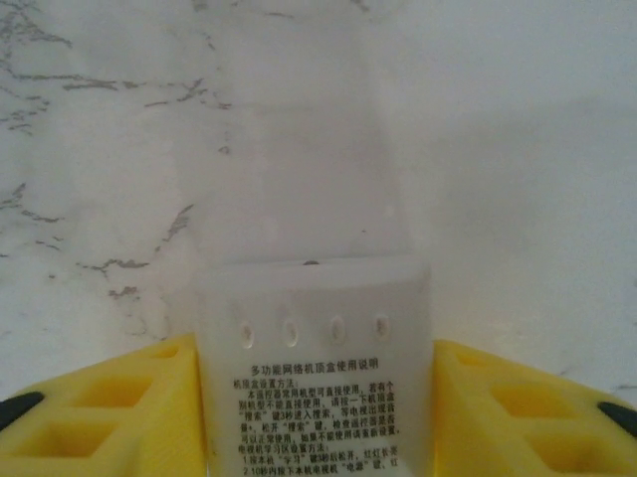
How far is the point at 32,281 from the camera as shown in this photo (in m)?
0.093

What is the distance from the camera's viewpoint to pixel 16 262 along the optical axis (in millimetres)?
92

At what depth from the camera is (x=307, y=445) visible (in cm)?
7.6

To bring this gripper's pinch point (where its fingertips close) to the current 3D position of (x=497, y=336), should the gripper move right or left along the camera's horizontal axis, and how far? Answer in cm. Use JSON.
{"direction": "right", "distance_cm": 4.2}

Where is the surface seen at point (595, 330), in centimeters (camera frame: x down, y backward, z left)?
(2.2, -9.2, -6.7)

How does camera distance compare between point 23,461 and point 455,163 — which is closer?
point 23,461

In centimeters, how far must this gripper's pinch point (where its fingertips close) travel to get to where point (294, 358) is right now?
2.1

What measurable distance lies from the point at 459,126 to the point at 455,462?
7.1cm

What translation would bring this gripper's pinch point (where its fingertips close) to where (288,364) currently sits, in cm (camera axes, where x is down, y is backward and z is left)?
(-0.5, 1.9, 0.7)

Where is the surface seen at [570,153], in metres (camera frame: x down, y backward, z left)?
(-0.019, -0.088, -0.058)

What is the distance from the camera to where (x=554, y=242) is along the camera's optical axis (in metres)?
0.090

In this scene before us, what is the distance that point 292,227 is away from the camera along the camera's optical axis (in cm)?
9.1

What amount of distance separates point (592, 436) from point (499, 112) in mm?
65

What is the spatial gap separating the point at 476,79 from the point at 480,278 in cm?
4.5

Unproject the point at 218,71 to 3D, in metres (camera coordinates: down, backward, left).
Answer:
(-0.037, -0.087, 0.022)

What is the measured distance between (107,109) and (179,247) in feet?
0.116

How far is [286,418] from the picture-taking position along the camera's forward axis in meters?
0.076

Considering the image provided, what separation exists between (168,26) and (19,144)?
44 mm

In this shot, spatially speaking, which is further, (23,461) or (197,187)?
(197,187)

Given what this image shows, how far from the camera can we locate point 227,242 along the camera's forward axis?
9.1 centimetres

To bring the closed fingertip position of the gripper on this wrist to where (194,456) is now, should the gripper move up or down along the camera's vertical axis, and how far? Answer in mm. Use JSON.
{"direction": "down", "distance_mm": 18}

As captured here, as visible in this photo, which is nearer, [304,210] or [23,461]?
[23,461]

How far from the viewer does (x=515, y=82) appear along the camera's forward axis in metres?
0.087

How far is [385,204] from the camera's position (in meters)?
0.090
